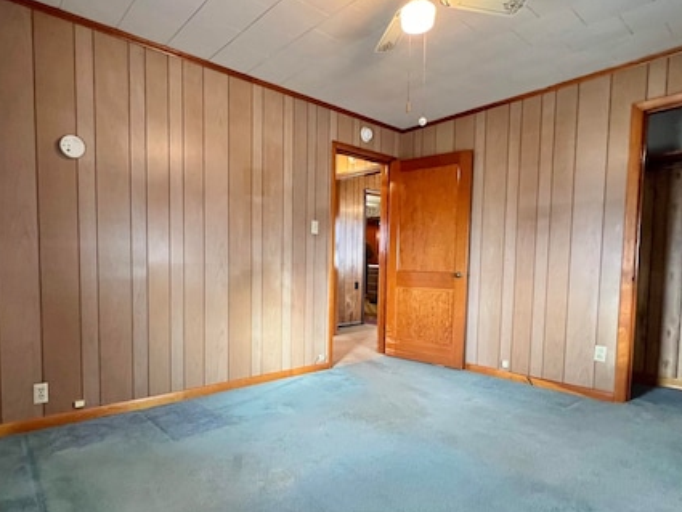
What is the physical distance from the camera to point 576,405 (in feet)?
10.2

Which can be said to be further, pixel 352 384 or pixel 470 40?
pixel 352 384

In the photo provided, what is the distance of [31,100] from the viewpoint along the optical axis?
2322mm

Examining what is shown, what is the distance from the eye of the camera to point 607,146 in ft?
11.2

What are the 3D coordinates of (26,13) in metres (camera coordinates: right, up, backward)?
(-1.80, 1.37, -2.32)

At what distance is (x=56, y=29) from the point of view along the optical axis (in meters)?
2.42

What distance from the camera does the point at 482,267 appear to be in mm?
4054

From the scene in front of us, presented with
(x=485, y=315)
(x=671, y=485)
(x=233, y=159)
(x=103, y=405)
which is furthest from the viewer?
(x=485, y=315)

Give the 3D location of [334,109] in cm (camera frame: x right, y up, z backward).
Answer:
(-9, 134, -399)

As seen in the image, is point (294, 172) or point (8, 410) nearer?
point (8, 410)

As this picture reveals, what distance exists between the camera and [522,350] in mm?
3743

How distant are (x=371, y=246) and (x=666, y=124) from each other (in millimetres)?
4991

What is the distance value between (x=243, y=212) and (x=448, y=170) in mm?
2124

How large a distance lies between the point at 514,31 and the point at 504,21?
0.16 meters

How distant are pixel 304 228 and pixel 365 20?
1.70 m

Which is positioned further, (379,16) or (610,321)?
(610,321)

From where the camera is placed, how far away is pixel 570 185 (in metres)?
3.58

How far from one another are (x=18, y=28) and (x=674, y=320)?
5.26 m

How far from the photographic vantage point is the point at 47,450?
2.01m

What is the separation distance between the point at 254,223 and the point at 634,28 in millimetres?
2779

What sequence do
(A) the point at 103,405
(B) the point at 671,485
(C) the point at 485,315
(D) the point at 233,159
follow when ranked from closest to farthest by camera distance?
(B) the point at 671,485 → (A) the point at 103,405 → (D) the point at 233,159 → (C) the point at 485,315

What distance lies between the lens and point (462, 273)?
13.5ft

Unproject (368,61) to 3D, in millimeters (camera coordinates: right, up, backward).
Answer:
(168, 1356, -3092)
